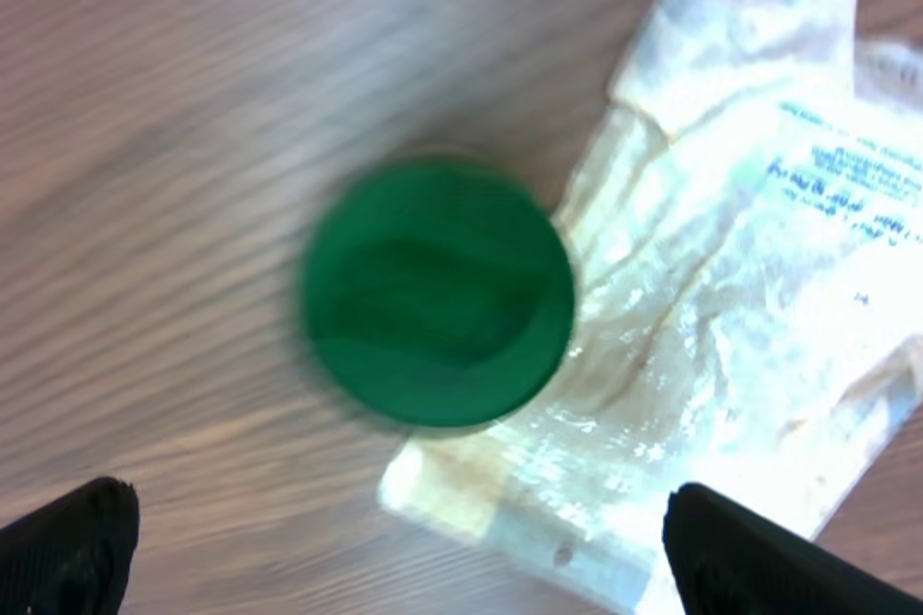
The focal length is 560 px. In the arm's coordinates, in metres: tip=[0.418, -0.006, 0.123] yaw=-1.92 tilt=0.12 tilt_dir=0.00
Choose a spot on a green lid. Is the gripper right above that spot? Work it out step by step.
Green lid: pixel (440, 284)
Where the gripper would land: (410, 398)
Error right in the picture ≈ 0.006 m
Error up in the picture ≈ 0.029 m
Picture right, in the arm's axes = (cos(yaw), sin(yaw)) = (cos(-1.92), sin(-1.92)) = (-0.342, -0.940)
Picture up, in the arm's axes = (-sin(yaw), cos(yaw)) = (0.940, -0.342)
Move = error right × picture right + error up × picture up = 0.006 × (-0.342, -0.940) + 0.029 × (0.940, -0.342) = (0.025, -0.016) m
Goal = tip + move = (0.418, -0.006) + (0.025, -0.016) = (0.443, -0.022) m
Length of the move = √(0.025² + (-0.016)²) = 0.030 m
Lined up (within 0.02 m)? 0.030 ≥ 0.02, so no
